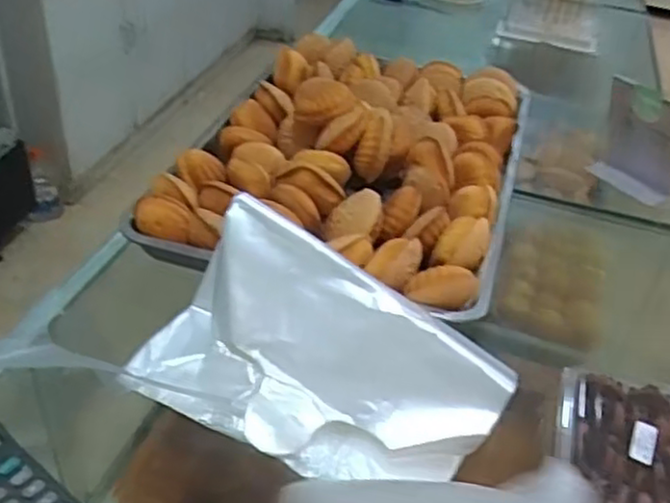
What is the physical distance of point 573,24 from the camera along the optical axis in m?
1.403

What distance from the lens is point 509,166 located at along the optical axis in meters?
0.904

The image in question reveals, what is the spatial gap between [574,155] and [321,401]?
3.892ft

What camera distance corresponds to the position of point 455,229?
73.4 cm

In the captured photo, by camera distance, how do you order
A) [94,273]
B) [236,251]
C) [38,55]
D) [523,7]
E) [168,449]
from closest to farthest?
[236,251] < [94,273] < [168,449] < [523,7] < [38,55]

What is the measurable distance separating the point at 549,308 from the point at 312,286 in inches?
25.25

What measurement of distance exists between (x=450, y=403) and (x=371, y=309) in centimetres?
10.3

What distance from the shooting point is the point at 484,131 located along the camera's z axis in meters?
0.947

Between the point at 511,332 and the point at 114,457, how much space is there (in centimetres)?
60.3

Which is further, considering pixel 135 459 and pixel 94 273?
pixel 135 459

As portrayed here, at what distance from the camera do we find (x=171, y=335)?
66.8cm

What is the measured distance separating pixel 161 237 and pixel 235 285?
143 millimetres

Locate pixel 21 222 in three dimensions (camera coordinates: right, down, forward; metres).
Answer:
(-1.040, -0.097, 2.344)

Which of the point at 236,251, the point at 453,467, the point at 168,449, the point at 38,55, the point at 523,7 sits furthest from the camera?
the point at 38,55

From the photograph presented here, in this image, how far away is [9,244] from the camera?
2.316 meters

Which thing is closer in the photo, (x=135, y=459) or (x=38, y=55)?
(x=135, y=459)

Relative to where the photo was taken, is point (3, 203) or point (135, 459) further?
point (3, 203)

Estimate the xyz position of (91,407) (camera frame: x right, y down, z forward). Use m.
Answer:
(-0.311, 0.199, 0.903)

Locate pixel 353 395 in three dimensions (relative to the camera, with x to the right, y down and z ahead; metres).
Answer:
(0.016, 0.123, 0.601)

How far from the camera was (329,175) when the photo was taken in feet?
2.707

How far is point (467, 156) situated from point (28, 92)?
1.763 metres

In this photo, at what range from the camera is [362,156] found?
88.2 cm

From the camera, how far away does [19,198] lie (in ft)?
7.541
